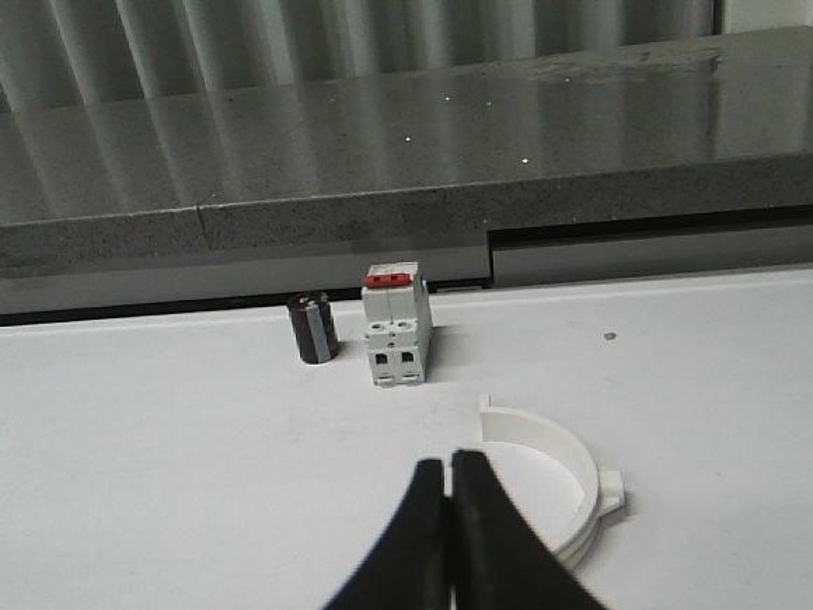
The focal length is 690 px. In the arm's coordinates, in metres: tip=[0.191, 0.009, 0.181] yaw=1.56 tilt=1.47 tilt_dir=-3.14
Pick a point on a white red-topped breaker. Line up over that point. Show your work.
White red-topped breaker: pixel (394, 327)
Going straight down, the gripper lands: below the image
Offset right in the image ≈ -0.053 m
Offset up in the image ≈ 0.314 m
Image right, in the arm's axes = (cos(yaw), sin(yaw)) = (cos(1.56), sin(1.56)) = (0.011, 1.000)
Image up, in the arm's axes = (-sin(yaw), cos(yaw)) = (-1.000, 0.011)
Move = offset right × image right + offset up × image up = -0.053 × (0.011, 1.000) + 0.314 × (-1.000, 0.011) = (-0.315, -0.050) m
New position = tip + move = (0.191, 0.009) + (-0.315, -0.050) = (-0.124, -0.041) m
Distance to move = √((-0.315)² + (-0.050)²) = 0.319 m
Lined up before moving (within 0.02 m)? 0.319 ≥ 0.02, so no
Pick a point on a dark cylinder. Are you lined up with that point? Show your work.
Dark cylinder: pixel (311, 330)
Going straight down, the gripper lands: below the image
Offset right in the image ≈ -0.118 m
Offset up in the image ≈ 0.349 m
Image right, in the arm's axes = (cos(yaw), sin(yaw)) = (cos(1.56), sin(1.56)) = (0.011, 1.000)
Image up, in the arm's axes = (-sin(yaw), cos(yaw)) = (-1.000, 0.011)
Move = offset right × image right + offset up × image up = -0.118 × (0.011, 1.000) + 0.349 × (-1.000, 0.011) = (-0.350, -0.114) m
New position = tip + move = (0.191, 0.009) + (-0.350, -0.114) = (-0.159, -0.105) m
Distance to move = √((-0.350)² + (-0.114)²) = 0.368 m
Lined up (within 0.02 m)? 0.368 ≥ 0.02, so no
